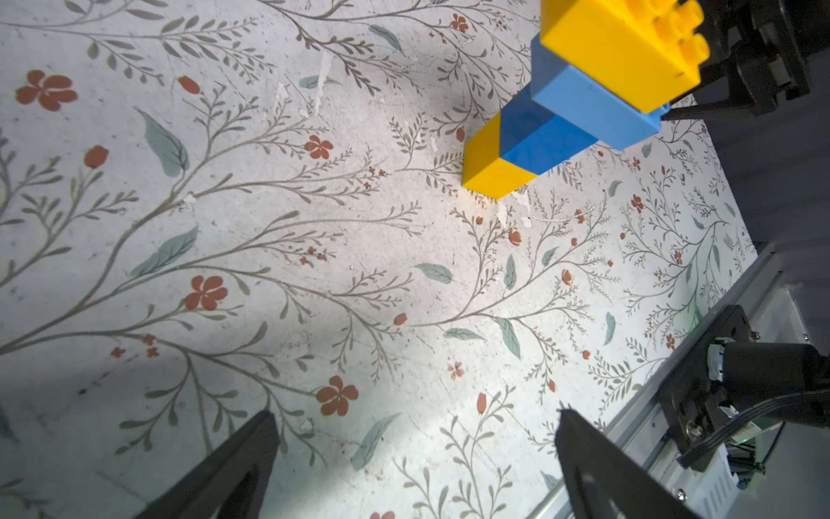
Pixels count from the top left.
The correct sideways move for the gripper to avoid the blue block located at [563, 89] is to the left.
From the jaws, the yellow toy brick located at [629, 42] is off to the right as seen in the photo.
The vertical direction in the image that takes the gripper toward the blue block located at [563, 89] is up.
